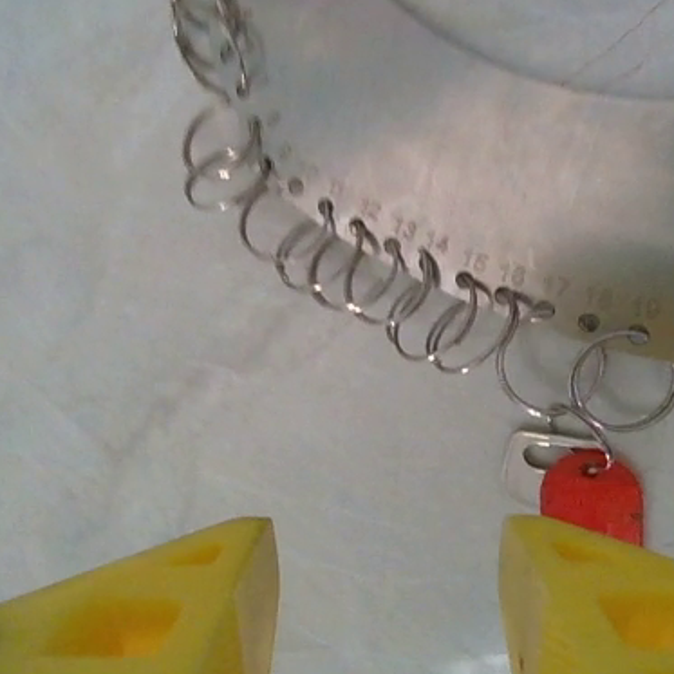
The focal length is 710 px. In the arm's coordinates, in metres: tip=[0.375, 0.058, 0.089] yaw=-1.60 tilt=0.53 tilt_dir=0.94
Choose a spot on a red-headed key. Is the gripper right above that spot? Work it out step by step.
Red-headed key: pixel (595, 496)
Where the gripper would land: (531, 386)
Gap right in the picture ≈ 0.015 m
Gap up in the picture ≈ -0.023 m
Picture right, in the arm's axes = (cos(yaw), sin(yaw)) = (cos(-1.60), sin(-1.60)) = (-0.029, -1.000)
Picture up, in the arm's axes = (-sin(yaw), cos(yaw)) = (1.000, -0.029)
Move = gap right × picture right + gap up × picture up = 0.015 × (-0.029, -1.000) + (-0.023) × (1.000, -0.029) = (-0.023, -0.014) m
Target = tip + move = (0.375, 0.058) + (-0.023, -0.014) = (0.352, 0.044) m
Length of the move = √((-0.023)² + (-0.014)²) = 0.027 m
Lined up (within 0.02 m)? 0.027 ≥ 0.02, so no
